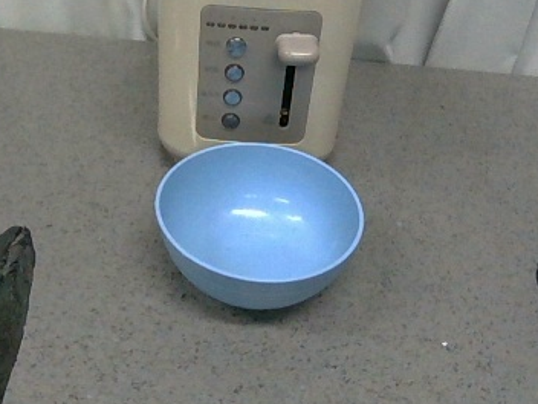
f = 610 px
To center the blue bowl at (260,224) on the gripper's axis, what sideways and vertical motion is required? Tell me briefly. Move the gripper 0.018 m right and 0.219 m down.
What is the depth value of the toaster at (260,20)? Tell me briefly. Roughly 0.427 m.
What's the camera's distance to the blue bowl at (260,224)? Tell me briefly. That's 0.459 m.
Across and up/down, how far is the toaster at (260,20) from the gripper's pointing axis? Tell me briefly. The gripper should go 0.016 m right and 0.076 m down.
